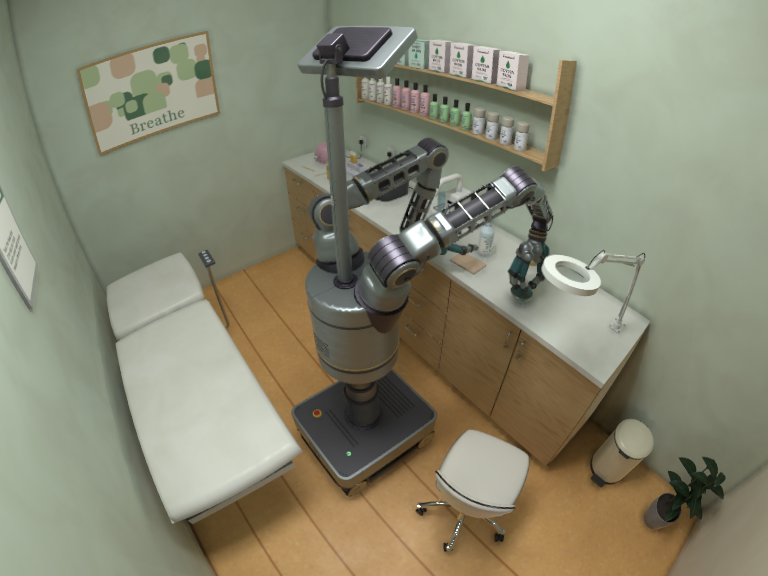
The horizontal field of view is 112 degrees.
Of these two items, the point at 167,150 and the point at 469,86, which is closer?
the point at 469,86

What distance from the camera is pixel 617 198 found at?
5.103 feet

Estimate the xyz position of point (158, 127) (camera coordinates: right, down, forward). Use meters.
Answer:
(-1.579, -1.124, 2.294)

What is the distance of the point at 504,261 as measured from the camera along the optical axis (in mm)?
1996

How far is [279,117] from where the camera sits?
2881 millimetres

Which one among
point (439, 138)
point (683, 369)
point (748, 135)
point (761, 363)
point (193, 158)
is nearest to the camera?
point (748, 135)

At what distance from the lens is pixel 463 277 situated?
1.897 metres

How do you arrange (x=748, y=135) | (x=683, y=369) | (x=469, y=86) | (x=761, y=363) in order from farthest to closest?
(x=469, y=86)
(x=683, y=369)
(x=761, y=363)
(x=748, y=135)

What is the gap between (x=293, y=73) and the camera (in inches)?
107.67

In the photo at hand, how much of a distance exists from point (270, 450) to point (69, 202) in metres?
2.247

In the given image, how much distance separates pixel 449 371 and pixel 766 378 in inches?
70.19

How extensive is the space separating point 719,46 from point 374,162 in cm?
249.2

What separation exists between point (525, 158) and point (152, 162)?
8.123 feet

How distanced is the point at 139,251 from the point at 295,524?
2.296 metres

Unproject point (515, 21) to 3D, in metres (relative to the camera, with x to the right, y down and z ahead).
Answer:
(0.634, -1.285, 1.528)

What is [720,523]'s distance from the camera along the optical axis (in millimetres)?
1251

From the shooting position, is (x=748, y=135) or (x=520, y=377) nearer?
(x=748, y=135)

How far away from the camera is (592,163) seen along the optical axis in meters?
1.587

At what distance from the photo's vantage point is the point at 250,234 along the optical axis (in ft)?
10.823

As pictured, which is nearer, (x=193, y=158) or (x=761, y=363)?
(x=761, y=363)

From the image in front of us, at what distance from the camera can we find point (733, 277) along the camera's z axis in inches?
47.12

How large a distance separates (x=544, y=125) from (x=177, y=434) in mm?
2250

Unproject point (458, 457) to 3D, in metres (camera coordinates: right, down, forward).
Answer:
(0.327, 0.743, 1.601)
